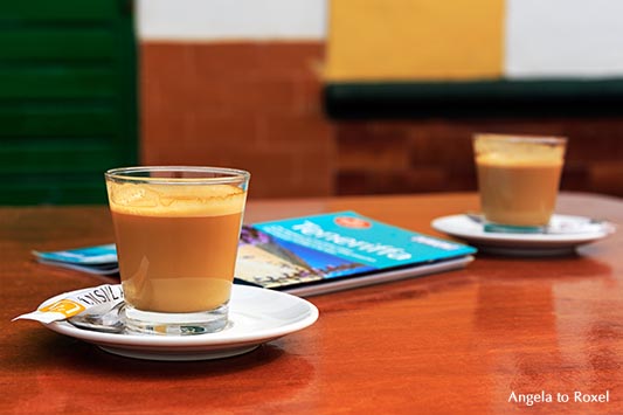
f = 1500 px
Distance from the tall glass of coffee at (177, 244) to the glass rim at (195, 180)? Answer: 1.3in
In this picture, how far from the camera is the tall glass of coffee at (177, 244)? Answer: 28.5in
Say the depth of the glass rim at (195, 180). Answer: 28.4in
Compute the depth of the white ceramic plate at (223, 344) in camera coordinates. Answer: 27.0in
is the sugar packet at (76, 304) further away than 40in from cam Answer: no
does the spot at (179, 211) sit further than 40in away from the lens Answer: no
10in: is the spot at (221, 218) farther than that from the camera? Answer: yes
